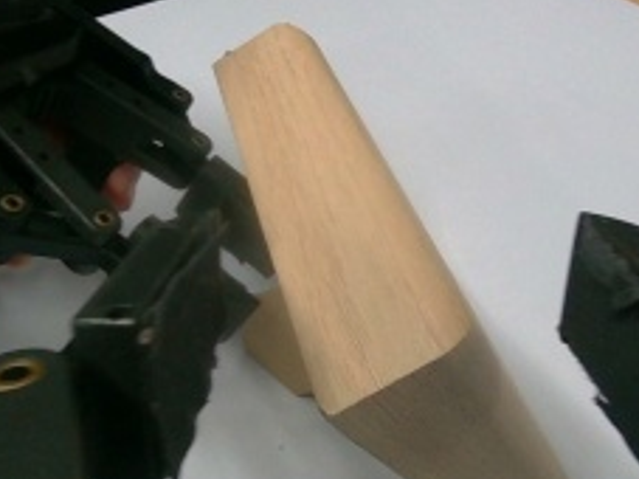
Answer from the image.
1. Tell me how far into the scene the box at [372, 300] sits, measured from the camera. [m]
Approximately 0.111 meters.
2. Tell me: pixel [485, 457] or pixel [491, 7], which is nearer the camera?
Pixel [485, 457].
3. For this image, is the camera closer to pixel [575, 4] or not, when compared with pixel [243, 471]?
No.
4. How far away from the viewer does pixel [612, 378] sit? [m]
Approximately 0.079 meters.
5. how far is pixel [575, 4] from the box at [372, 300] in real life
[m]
Approximately 0.395 meters.
